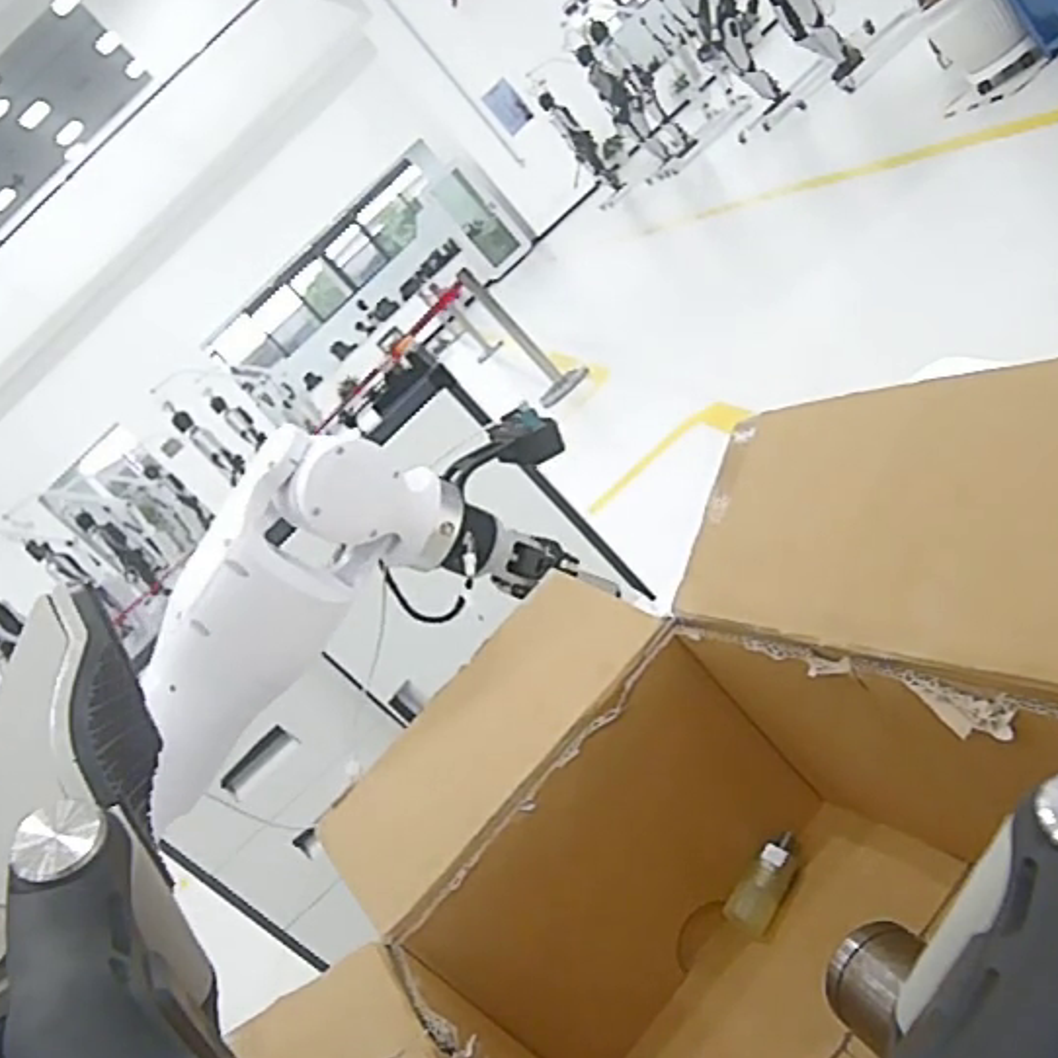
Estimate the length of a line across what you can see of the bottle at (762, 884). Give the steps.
Real span ≈ 5.4 cm
Opposite edges: (742, 926), (787, 835)
Span in pixels = √((787 − 742)² + (926 − 835)²) = 102 px
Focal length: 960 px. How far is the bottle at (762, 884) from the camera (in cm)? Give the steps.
Distance = focal length × real span / span in pixels = 960 × 5.4 / 102 = 50.8 cm
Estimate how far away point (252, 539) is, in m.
0.670
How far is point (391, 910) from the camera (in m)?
0.487
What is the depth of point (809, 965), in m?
0.491
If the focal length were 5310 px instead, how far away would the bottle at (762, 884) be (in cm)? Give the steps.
Distance = focal length × real span / span in pixels = 5310 × 5.4 / 102 = 281.1 cm
